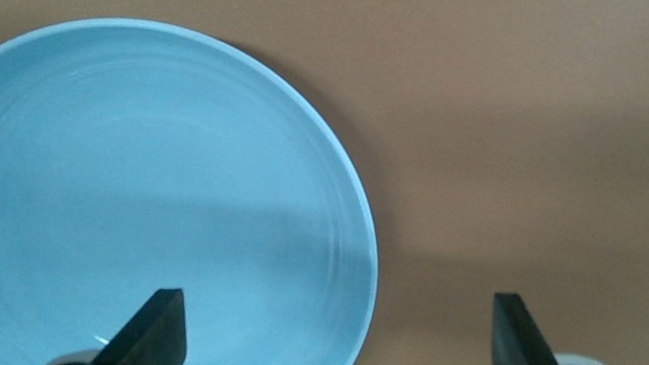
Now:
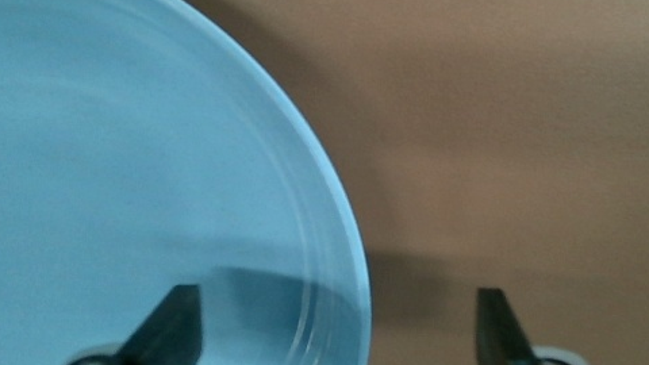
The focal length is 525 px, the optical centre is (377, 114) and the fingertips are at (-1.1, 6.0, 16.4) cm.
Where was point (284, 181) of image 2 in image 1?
[322, 184]
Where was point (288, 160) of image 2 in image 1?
[326, 169]
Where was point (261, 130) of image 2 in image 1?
[309, 149]
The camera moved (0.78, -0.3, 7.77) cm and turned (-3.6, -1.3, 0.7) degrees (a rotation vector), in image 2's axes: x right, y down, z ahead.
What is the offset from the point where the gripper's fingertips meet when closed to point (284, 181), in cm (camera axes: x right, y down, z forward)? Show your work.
Match in image 1: (322, 184)
Lens distortion: small
Corrected for the turn = (322, 184) rotated by (3.6, 1.3, -0.7) degrees = (335, 151)
Parallax in x = 335 - 284 = 51 px
Pixels from centre = 335 - 377 = -42 px
Depth = (focal length * move right - pixels from centre * move ahead) / parallax = (525 * 0.78 - (-42) * 7.77) / 51 = (409.5 - (-326.34)) / 51 = 735.84 / 51 = 14.4 cm
Right of the camera = (x - centre x) * depth / focal length = (284 - 377) * 14.4 / 525 = -2.6 cm
Down from the camera = (y - centre y) * depth / focal length = (181 - 114) * 14.4 / 525 = 1.8 cm
From the fingertips = (right, down, depth) - fingertips = (-2.6, 1.8, 14.4) - (-1.1, 6.0, 16.4) = (-1.5, -4.2, -2.0) cm
Between the fingers? no
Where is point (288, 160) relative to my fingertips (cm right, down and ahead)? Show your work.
Match in image 1: (326, 169)
Lens distortion: small
Corrected for the turn = (326, 169) rotated by (3.6, 1.3, -0.7) degrees = (339, 136)
Parallax in x = 339 - 288 = 51 px
Pixels from centre = 339 - 377 = -38 px
Depth = (focal length * move right - pixels from centre * move ahead) / parallax = (525 * 0.78 - (-38) * 7.77) / 51 = (409.5 - (-295.26)) / 51 = 704.76 / 51 = 13.8 cm
Right of the camera = (x - centre x) * depth / focal length = (288 - 377) * 13.8 / 525 = -2.3 cm
Down from the camera = (y - centre y) * depth / focal length = (160 - 114) * 13.8 / 525 = 1.2 cm
From the fingertips = (right, down, depth) - fingertips = (-2.3, 1.2, 13.8) - (-1.1, 6.0, 16.4) = (-1.2, -4.8, -2.6) cm
Between the fingers? no
